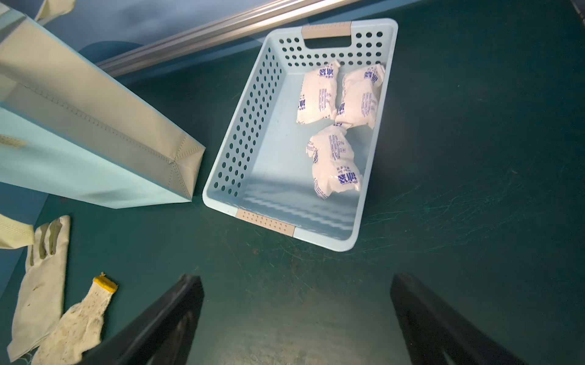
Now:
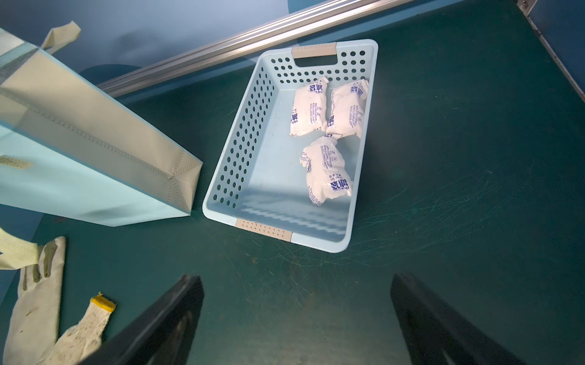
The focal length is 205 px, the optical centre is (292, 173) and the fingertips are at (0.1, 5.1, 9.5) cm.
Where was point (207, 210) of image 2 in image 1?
[208, 198]
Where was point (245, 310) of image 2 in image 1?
[244, 300]
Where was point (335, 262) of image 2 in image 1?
[338, 258]
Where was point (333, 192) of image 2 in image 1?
[340, 185]
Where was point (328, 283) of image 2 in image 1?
[330, 279]
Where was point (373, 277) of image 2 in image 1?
[378, 276]
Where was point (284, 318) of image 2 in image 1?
[283, 311]
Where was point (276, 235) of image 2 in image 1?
[278, 229]
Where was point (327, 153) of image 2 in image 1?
[336, 143]
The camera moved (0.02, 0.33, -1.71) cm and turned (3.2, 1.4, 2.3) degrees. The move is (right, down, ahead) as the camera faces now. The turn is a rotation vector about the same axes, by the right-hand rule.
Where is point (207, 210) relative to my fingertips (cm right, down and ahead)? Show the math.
Match in image 1: (208, 198)
Lens distortion: small
With the camera's turn undone = (208, 198) rotated by (-3.2, -1.4, -2.3) degrees = (203, 214)
Disparity in x = 203 - 207 = -4 px, too small to triangulate
Depth ≈ 29.3 cm
Right of the camera ≈ -12.1 cm
Down from the camera ≈ 4.9 cm
From the fingertips = (right, down, depth) - fingertips = (-12.1, 4.9, 29.3) - (0.1, 5.1, 9.5) = (-12.2, -0.2, 19.8) cm
Between the fingers? no
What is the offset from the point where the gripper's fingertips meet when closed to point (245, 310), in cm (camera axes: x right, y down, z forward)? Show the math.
Match in image 1: (244, 300)
Lens distortion: small
With the camera's turn undone = (244, 300) rotated by (-3.2, -1.4, -2.3) degrees = (242, 319)
Disparity in y = 319 - 310 = 9 px, too small to triangulate
Depth ≈ 30.5 cm
Right of the camera ≈ -7.0 cm
Down from the camera ≈ 19.1 cm
From the fingertips = (right, down, depth) - fingertips = (-7.0, 19.1, 30.5) - (0.1, 5.1, 9.5) = (-7.1, 14.0, 21.0) cm
Between the fingers? no
